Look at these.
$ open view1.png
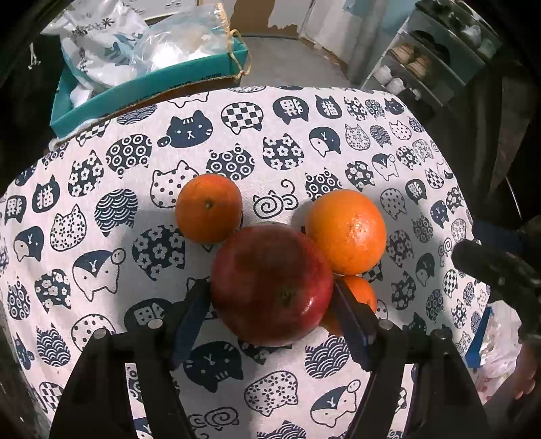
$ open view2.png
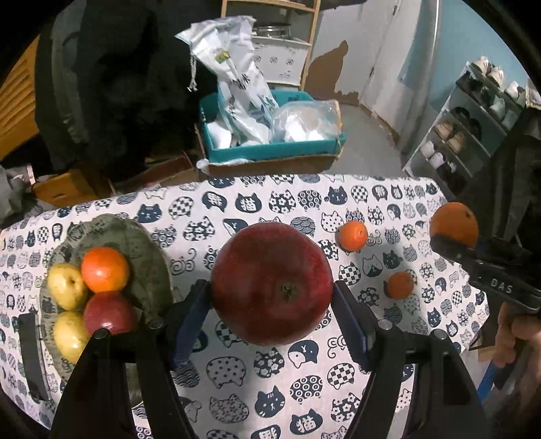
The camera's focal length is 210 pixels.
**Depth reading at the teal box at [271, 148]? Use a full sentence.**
The photo places the teal box at [271, 148] at a depth of 42.8 cm.

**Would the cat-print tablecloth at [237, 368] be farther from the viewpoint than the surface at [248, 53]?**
no

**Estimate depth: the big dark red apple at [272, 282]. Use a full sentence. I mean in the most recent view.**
From the lens, the big dark red apple at [272, 282] is about 8.7 cm away.

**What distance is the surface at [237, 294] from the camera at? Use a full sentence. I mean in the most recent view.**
The z-distance from the camera to the surface at [237, 294] is 8.8 cm.

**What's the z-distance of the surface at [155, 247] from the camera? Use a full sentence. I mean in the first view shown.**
The z-distance from the camera to the surface at [155, 247] is 13.2 cm.

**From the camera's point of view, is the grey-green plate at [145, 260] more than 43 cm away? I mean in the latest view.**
no

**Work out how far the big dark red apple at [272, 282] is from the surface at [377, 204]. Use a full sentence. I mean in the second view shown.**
As the crow flies, the big dark red apple at [272, 282] to the surface at [377, 204] is 34.3 cm.

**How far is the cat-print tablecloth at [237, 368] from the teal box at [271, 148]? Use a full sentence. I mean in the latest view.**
distance from the cat-print tablecloth at [237, 368] to the teal box at [271, 148] is roughly 40.7 cm

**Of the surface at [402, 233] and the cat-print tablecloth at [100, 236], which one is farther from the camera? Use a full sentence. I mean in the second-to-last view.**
Out of the cat-print tablecloth at [100, 236] and the surface at [402, 233], the one further from the camera is the surface at [402, 233].

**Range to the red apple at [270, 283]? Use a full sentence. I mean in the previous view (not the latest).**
By my estimate, the red apple at [270, 283] is 8.7 cm from the camera.

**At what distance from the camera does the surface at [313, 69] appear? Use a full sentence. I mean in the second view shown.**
The surface at [313, 69] appears at a camera distance of 120.2 cm.

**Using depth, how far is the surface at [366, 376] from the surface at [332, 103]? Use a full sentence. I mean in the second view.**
The surface at [366, 376] and the surface at [332, 103] sit about 52.7 cm from each other.

